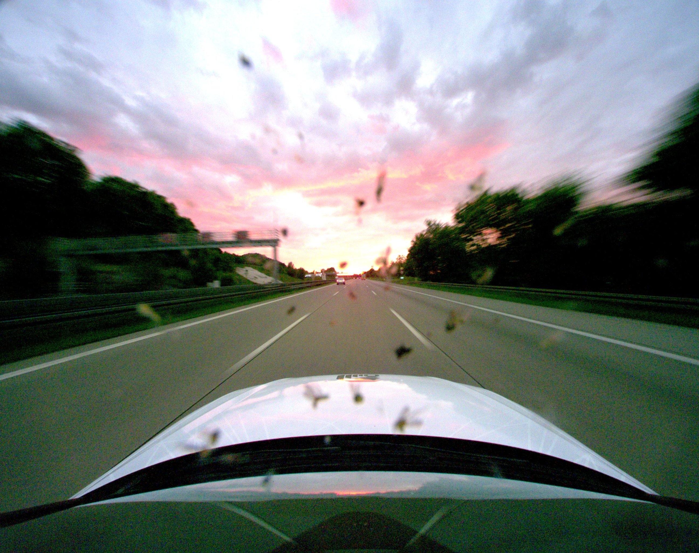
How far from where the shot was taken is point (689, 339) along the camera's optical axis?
573 cm

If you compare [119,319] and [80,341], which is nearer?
[80,341]

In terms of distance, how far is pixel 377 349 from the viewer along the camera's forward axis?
5.50 metres

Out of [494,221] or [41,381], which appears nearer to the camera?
[41,381]

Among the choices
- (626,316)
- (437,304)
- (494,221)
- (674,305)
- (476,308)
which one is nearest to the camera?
(674,305)

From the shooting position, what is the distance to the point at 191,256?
65779mm

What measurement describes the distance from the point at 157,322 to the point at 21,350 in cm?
353

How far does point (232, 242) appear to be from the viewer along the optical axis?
28.1 metres

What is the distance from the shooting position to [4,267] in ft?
90.7

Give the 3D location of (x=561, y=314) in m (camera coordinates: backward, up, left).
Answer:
(-9.59, -1.44, -7.58)

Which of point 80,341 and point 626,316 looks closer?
point 80,341

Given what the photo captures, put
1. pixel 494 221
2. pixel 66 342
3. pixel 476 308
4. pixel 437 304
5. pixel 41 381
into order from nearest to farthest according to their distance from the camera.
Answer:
pixel 41 381 → pixel 66 342 → pixel 476 308 → pixel 437 304 → pixel 494 221

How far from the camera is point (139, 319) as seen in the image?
9495mm

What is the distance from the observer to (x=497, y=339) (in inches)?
245

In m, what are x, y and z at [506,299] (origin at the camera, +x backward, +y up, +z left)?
(-15.37, -1.45, -8.95)

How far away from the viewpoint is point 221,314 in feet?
38.8

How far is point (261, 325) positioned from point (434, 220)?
45152 mm

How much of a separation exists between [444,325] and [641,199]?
12.5 meters

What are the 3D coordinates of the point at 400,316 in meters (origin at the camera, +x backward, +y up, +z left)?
(-10.16, -1.58, -1.81)

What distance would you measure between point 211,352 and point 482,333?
6.57m

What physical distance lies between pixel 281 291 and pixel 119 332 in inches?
772

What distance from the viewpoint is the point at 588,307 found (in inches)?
404

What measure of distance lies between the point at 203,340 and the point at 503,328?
808 cm
